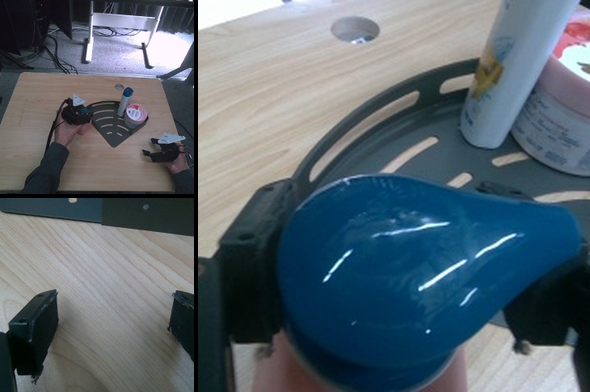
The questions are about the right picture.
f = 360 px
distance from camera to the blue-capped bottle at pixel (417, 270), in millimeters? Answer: About 71 millimeters
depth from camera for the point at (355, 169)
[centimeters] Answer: About 25.1 centimeters
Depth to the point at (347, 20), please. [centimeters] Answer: About 37.1 centimeters
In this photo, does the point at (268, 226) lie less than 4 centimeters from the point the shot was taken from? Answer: Nope
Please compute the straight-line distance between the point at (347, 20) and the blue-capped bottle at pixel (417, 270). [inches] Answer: About 14.4 inches
